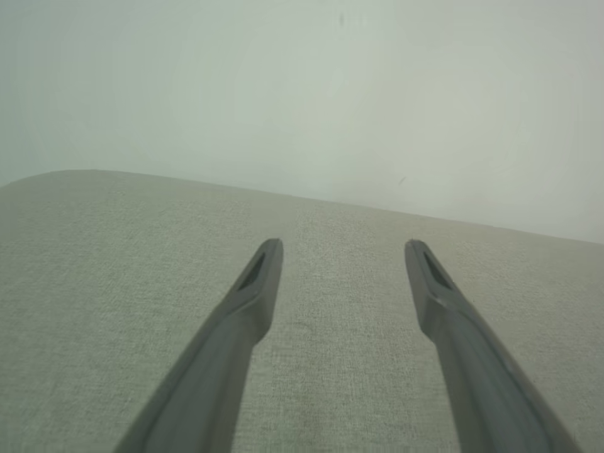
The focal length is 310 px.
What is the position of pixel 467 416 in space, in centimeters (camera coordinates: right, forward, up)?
(3.5, 5.8, -4.0)

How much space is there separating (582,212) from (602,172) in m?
0.102

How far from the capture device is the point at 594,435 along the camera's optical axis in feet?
0.586

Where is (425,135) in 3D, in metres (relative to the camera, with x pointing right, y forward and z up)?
(0.242, 0.576, 0.179)

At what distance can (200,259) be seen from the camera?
0.282m

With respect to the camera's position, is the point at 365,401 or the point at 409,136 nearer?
the point at 365,401

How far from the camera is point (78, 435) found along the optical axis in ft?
0.517

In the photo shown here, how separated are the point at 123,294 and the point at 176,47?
1.463 ft

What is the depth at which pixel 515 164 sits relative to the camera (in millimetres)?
599

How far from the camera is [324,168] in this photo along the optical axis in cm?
61.2

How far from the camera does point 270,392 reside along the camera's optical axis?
0.186 metres

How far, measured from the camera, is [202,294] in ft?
0.807

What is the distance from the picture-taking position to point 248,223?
347mm

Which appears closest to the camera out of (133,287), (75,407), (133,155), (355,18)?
(75,407)

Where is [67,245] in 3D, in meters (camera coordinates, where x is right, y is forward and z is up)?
(-0.208, 0.283, -0.017)

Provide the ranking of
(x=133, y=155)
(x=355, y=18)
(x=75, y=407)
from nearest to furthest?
1. (x=75, y=407)
2. (x=355, y=18)
3. (x=133, y=155)

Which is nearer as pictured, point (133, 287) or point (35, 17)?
point (133, 287)

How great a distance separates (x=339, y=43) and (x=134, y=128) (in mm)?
391

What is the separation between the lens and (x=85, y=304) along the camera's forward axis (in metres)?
0.228

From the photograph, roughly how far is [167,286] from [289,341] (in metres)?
0.109

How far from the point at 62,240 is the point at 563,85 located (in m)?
0.800

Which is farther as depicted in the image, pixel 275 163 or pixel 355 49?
pixel 275 163

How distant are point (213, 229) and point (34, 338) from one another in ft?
0.546
